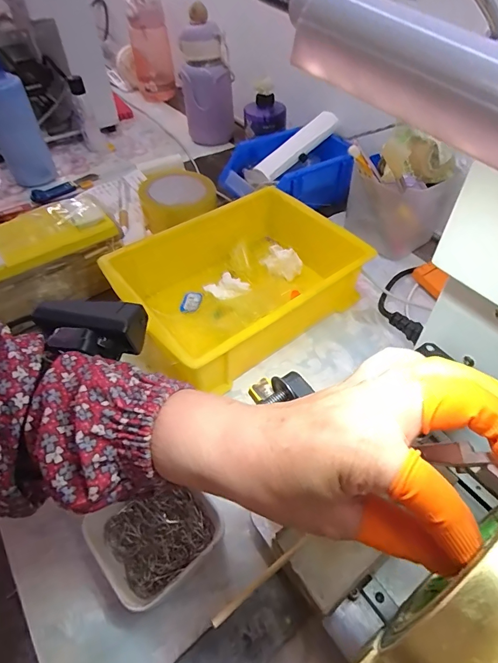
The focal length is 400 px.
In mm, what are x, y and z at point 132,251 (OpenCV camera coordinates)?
(-122, -84, 424)

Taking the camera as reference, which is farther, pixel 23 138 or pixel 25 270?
pixel 23 138

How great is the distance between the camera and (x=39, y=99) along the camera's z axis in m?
0.840

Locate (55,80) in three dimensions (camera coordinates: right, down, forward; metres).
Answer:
(-0.377, -0.491, 0.779)

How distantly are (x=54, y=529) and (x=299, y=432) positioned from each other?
0.252 meters

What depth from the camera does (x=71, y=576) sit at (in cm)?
30.1

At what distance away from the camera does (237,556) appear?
30.6 centimetres

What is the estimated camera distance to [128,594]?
0.900 feet

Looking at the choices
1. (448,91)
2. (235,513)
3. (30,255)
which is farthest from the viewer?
(30,255)

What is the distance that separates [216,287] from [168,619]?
0.295 m

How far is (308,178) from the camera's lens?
21.25 inches

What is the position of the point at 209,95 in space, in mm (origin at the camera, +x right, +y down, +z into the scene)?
(-68, -408, 680)

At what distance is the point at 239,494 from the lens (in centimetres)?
18.0

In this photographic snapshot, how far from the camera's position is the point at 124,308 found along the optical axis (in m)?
0.278

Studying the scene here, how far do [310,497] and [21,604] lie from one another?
0.248m

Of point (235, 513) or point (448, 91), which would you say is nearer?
point (448, 91)

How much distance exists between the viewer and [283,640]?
27.5 cm

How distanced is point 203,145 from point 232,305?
19.11 inches

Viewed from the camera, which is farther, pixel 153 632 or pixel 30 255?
pixel 30 255

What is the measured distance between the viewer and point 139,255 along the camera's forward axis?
0.432 meters

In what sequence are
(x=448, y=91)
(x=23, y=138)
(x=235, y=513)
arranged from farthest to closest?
(x=23, y=138)
(x=235, y=513)
(x=448, y=91)

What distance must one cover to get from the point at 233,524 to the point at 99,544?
0.316 feet

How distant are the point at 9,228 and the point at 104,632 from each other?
367mm
